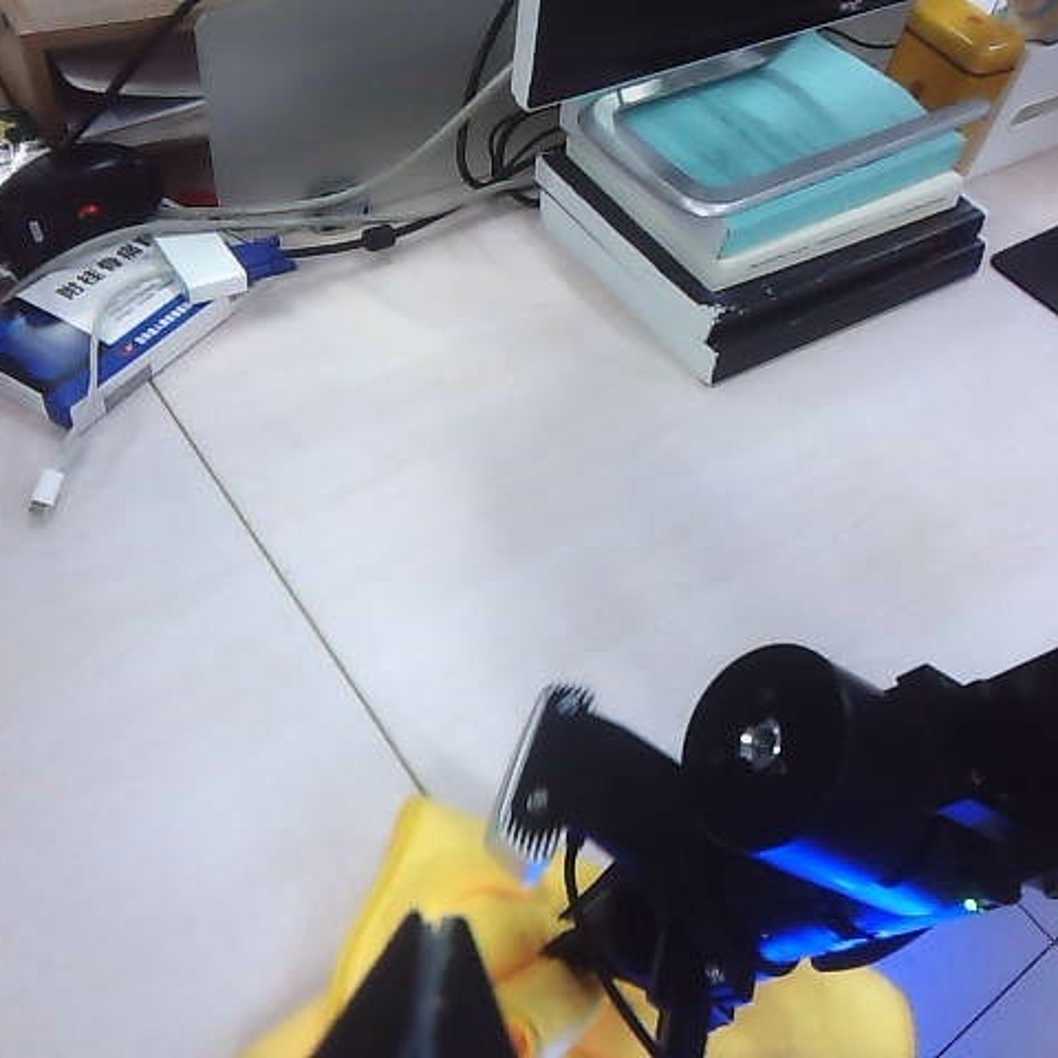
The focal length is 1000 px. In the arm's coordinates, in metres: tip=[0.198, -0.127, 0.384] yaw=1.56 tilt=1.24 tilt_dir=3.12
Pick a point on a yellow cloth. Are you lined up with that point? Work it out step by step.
Yellow cloth: at (426, 871)
Going straight down, the gripper lands: below the image
Error right in the image ≈ -0.016 m
Error up in the image ≈ 0.151 m
Image right, in the arm's axes = (cos(yaw), sin(yaw)) = (cos(1.56), sin(1.56)) = (0.011, 1.000)
Image up, in the arm's axes = (-sin(yaw), cos(yaw)) = (-1.000, 0.011)
Move = error right · image right + error up · image up = -0.016 · (0.011, 1.000) + 0.151 · (-1.000, 0.011) = (-0.151, -0.014) m
Target = tip + move = (0.198, -0.127) + (-0.151, -0.014) = (0.047, -0.141) m
Distance to move = √((-0.151)² + (-0.014)²) = 0.152 m
Lined up (within 0.02 m)? 0.152 ≥ 0.02, so no
